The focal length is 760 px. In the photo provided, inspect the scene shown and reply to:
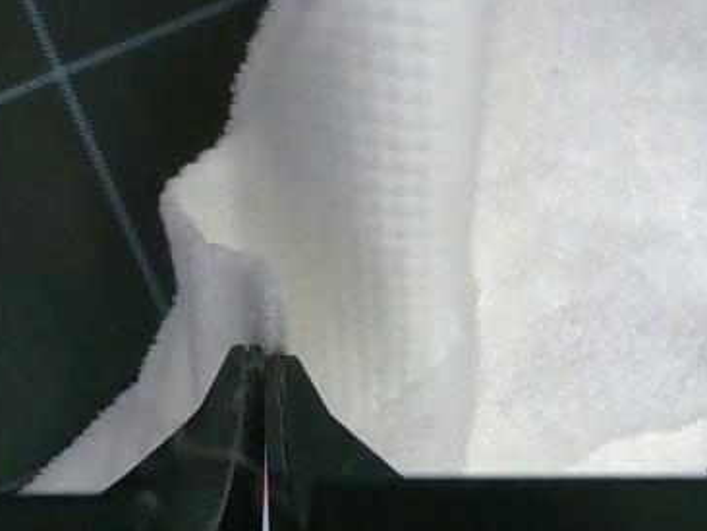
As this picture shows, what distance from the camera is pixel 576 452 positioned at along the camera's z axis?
0.19 meters

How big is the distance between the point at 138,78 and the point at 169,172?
29 mm

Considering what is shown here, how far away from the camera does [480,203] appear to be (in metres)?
0.18

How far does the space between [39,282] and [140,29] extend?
0.08 m

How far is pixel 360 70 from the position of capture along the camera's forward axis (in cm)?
16.5

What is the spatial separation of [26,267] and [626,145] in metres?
0.17

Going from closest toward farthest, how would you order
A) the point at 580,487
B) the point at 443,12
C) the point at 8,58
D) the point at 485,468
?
the point at 580,487, the point at 443,12, the point at 485,468, the point at 8,58

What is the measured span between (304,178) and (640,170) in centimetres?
8.1

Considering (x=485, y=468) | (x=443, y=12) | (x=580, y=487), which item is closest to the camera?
(x=580, y=487)

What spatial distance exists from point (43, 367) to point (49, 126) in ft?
0.24

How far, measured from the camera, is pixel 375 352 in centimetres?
16.8

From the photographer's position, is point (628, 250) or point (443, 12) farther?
point (628, 250)

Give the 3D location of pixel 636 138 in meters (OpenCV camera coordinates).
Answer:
(0.066, -0.030, 0.186)

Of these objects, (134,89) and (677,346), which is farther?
(134,89)

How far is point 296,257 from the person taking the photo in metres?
0.17

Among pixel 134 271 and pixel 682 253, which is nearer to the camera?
pixel 682 253

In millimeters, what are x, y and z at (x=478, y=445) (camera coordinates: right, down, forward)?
(30, 43, 185)

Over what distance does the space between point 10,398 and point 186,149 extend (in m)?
0.09

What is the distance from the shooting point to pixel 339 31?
166mm

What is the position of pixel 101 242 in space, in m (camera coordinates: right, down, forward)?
(-0.075, -0.007, 0.221)

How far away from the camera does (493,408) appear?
18.4cm

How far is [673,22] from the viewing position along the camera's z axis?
0.613 ft

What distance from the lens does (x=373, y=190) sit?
0.17m
